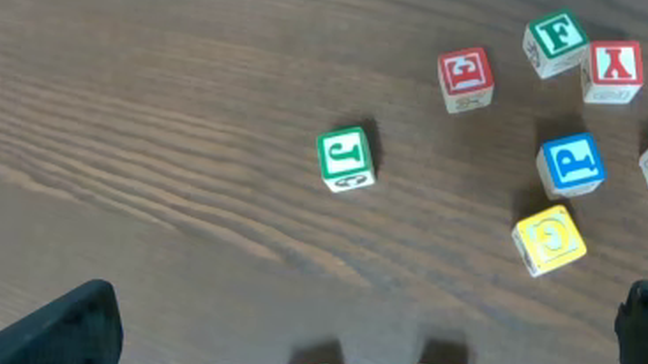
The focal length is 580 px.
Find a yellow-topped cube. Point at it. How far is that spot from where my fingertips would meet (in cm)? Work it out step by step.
Where the fingertips would meet: at (358, 314), depth ≈ 9.5 cm
Yellow-topped cube: at (546, 235), depth ≈ 32.5 cm
Forward = object depth - fingertip depth = 32.5 - 9.5 = 23.0 cm
Right of the fingertips ≈ 10.4 cm
Down from the fingertips ≈ 3.7 cm
Straight-line distance = √(forward² + right² + down²) = √(23.0² + 10.4² + 3.7²) = 25.5 cm
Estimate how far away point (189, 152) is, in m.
0.409
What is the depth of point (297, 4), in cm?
44.2
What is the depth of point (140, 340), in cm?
36.5
